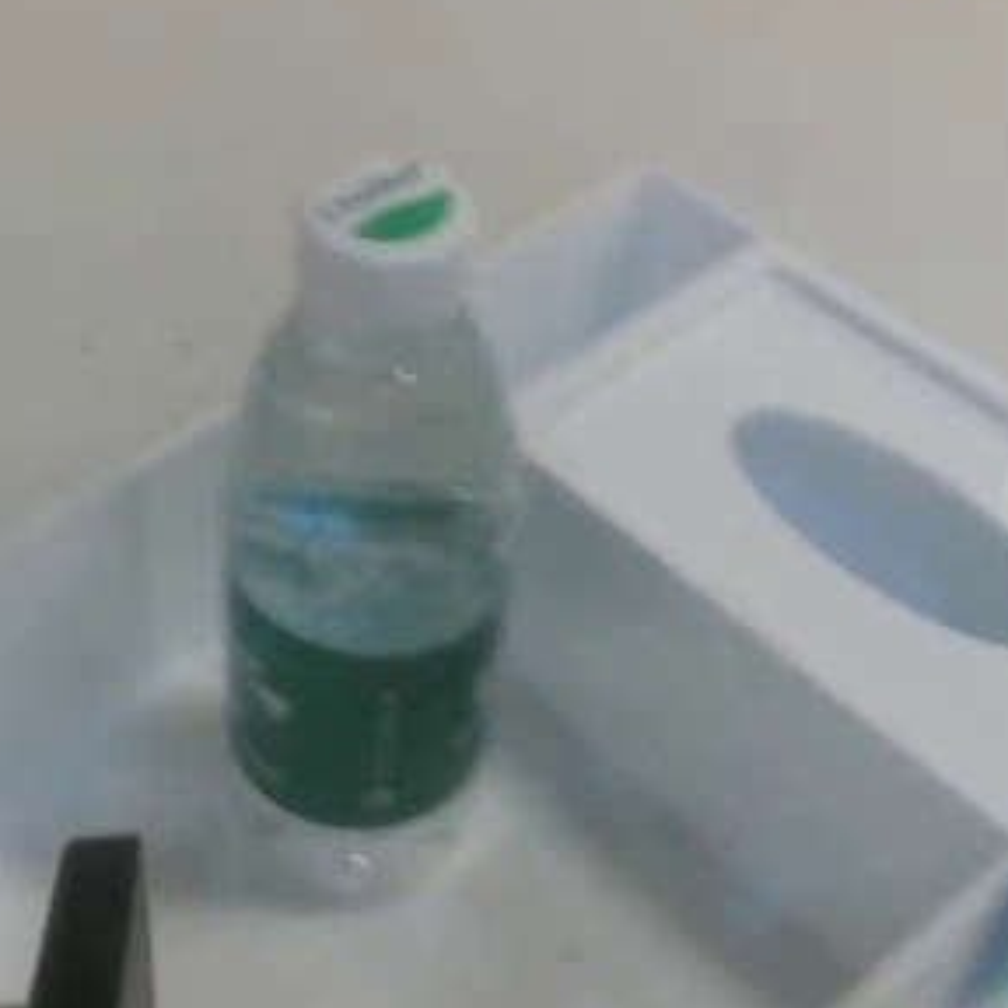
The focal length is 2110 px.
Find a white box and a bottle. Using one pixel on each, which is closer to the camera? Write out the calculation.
White box: pixel (855, 610), depth ≈ 46.2 cm
Bottle: pixel (372, 477), depth ≈ 40.2 cm
Comparison: 40.2 < 46.2
Closer: bottle
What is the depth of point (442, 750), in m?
0.452
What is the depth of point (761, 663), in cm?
45.7
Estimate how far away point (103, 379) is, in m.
0.614
